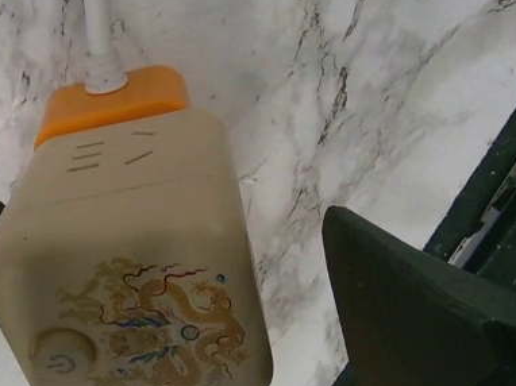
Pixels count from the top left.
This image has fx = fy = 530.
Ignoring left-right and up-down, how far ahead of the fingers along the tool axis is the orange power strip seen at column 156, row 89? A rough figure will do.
0.04 m
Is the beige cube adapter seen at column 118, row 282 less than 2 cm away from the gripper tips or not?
no
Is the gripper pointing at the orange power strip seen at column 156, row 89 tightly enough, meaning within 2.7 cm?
yes
